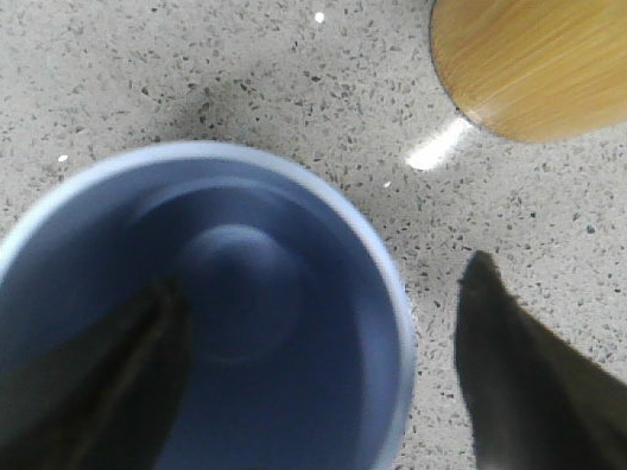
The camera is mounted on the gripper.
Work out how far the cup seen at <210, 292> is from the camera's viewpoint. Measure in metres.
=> approximately 0.202 metres
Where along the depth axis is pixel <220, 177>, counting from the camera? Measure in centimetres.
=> approximately 13.7 centimetres
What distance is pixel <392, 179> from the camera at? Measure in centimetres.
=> approximately 21.4 centimetres
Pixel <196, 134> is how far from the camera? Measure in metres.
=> approximately 0.209 metres
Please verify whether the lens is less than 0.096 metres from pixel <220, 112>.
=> nope
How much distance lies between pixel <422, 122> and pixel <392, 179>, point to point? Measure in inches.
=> approximately 1.0 inches
